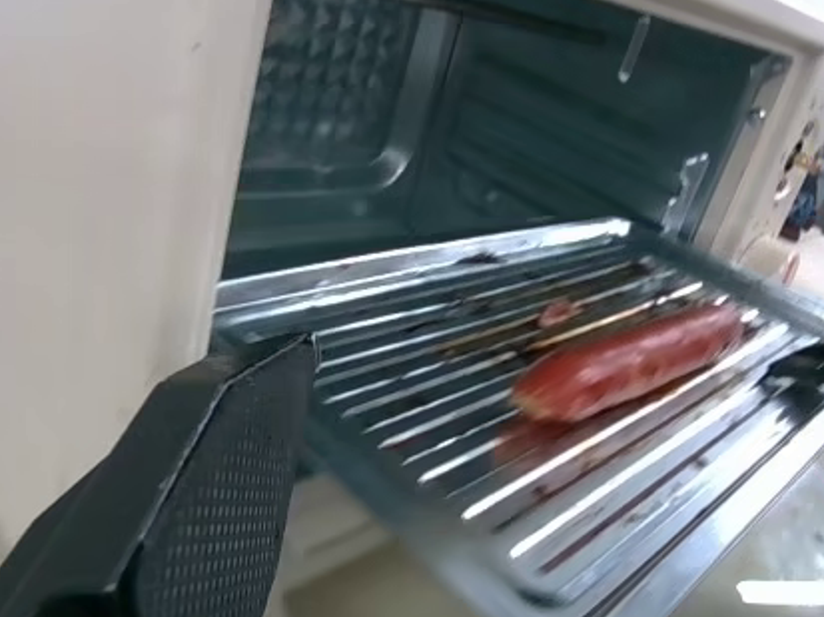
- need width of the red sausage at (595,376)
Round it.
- Approx. 0.02 m.
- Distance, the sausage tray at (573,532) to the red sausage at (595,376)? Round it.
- Approx. 0.06 m.
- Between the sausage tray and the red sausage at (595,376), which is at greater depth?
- The red sausage.
